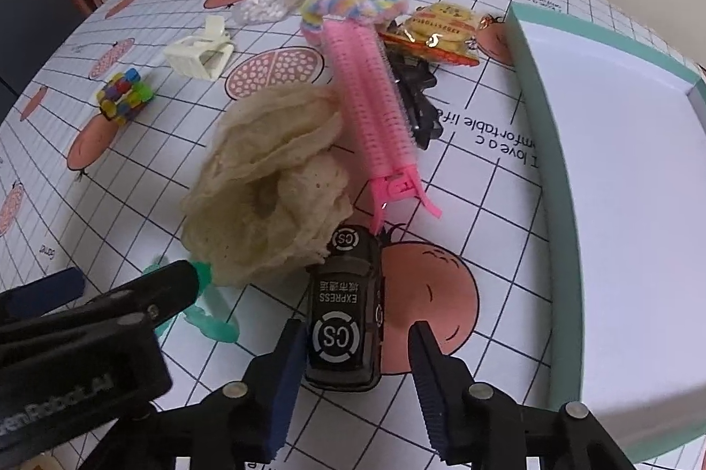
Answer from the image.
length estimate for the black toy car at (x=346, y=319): 3 inches
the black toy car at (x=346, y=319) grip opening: 1 inch
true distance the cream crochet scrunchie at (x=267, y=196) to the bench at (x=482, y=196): 4 inches
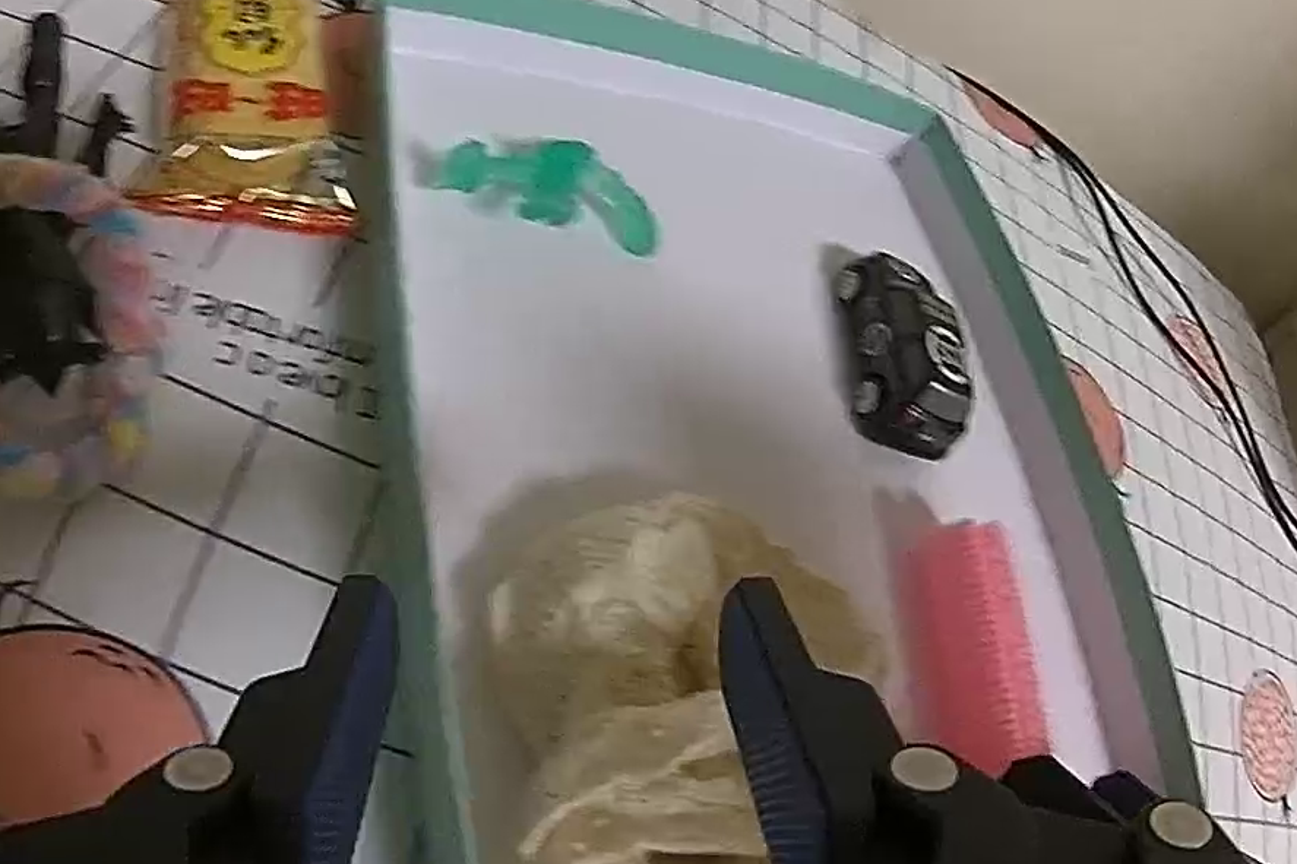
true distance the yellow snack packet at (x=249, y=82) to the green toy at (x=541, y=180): 3 inches
